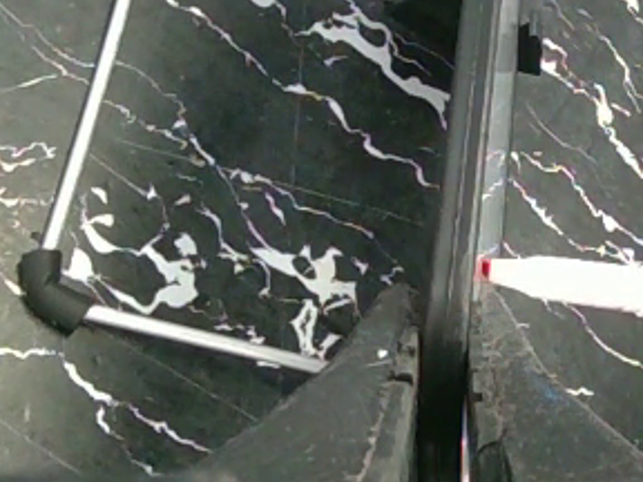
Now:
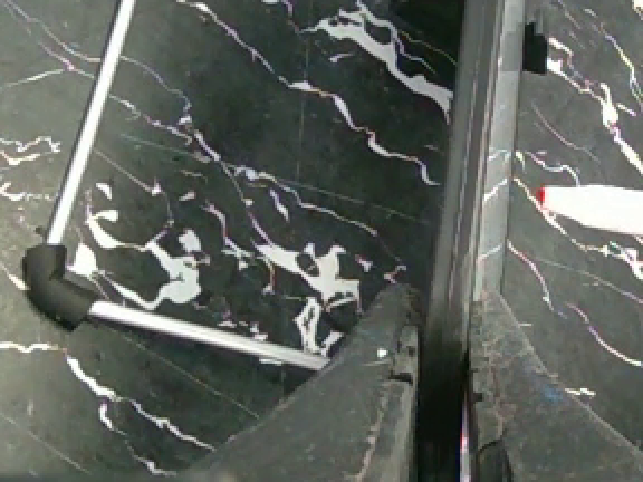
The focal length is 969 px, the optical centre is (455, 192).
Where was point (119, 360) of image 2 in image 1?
[116, 364]
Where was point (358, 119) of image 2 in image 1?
[353, 122]
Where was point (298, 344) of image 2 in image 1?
[295, 347]
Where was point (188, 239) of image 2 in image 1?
[184, 243]
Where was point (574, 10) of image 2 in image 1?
[568, 10]
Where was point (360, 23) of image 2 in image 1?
[354, 26]
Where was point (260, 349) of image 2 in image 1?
[257, 352]
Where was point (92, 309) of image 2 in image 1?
[88, 313]
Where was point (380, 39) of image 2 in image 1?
[374, 41]
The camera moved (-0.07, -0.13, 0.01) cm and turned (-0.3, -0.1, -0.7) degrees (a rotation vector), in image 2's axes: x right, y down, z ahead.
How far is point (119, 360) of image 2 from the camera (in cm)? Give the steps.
Match in image 1: (116, 364)
Lens distortion: small
Without the rotation = (116, 364) rotated by (0.3, 0.1, 0.7) degrees = (116, 355)
Shift in y = 355 - 360 = -5 px, too small to triangulate
Depth by eye ≈ 28.1 cm
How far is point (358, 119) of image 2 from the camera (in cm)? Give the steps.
Match in image 1: (353, 122)
Lens distortion: small
Without the rotation = (353, 122) rotated by (0.3, 0.1, 0.7) degrees = (356, 116)
Shift in y = 116 - 119 = -3 px, too small to triangulate
Depth by eye ≈ 36.4 cm
